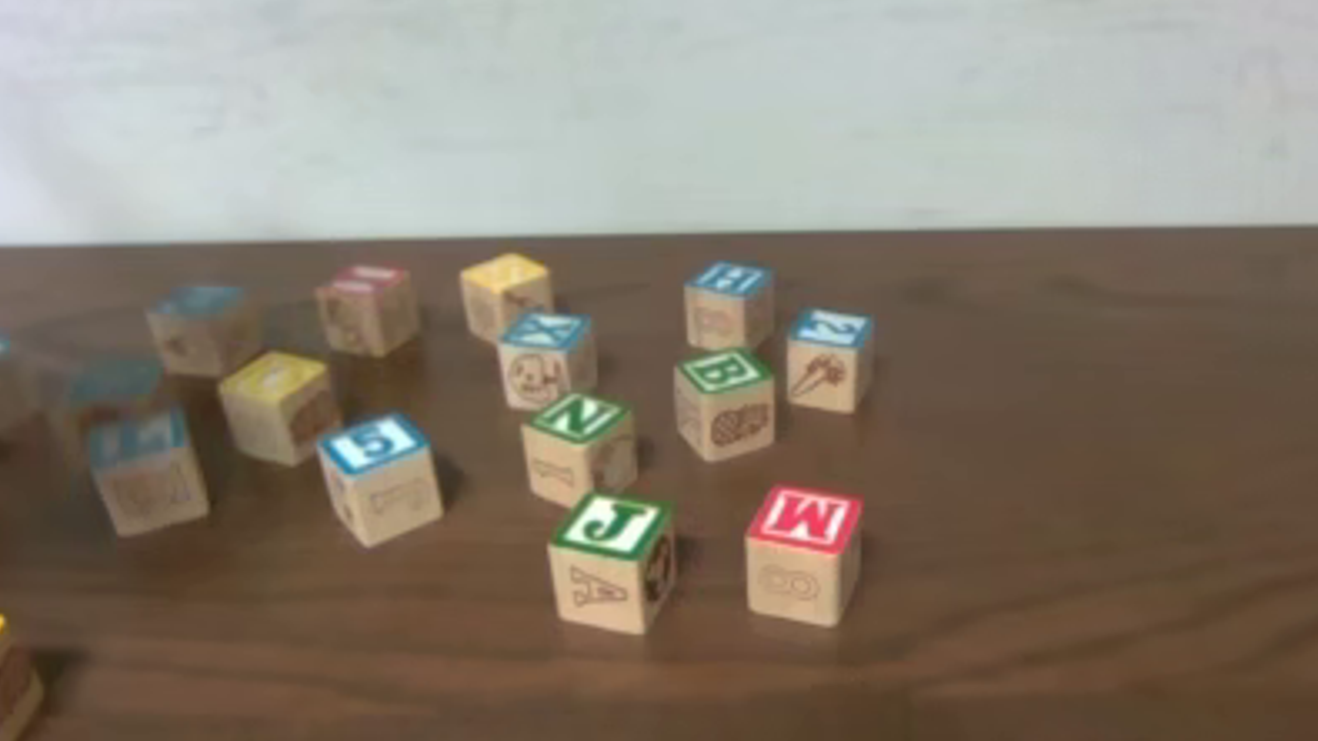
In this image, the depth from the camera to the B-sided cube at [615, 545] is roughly 32.8 centimeters.
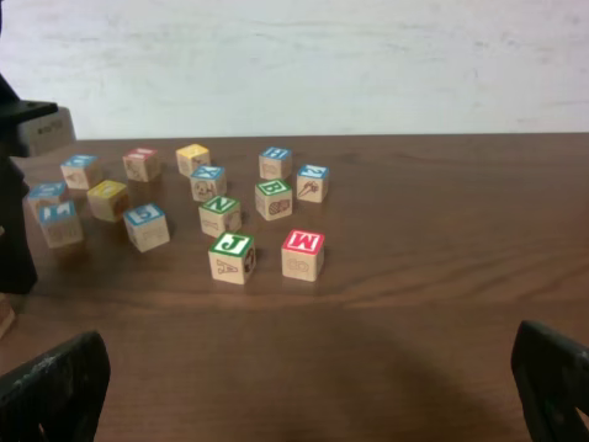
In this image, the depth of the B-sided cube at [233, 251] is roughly 32.7 centimeters.
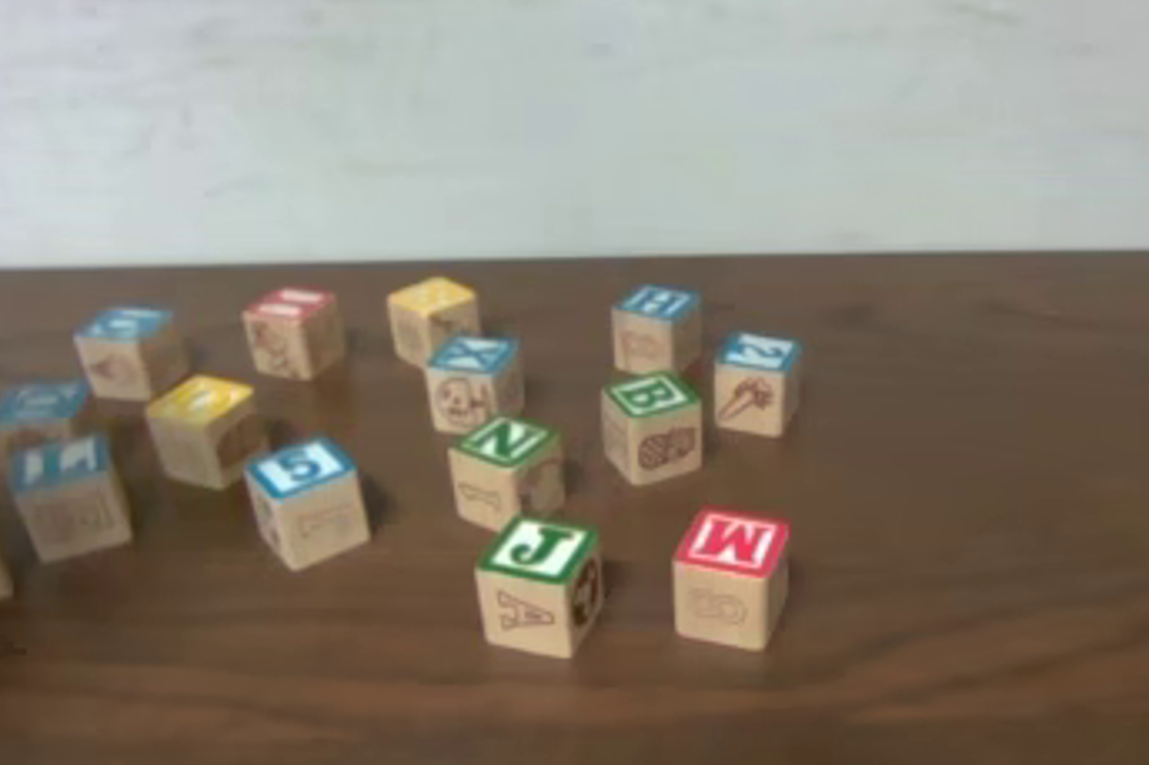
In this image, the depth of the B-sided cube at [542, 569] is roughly 32.7 centimeters.
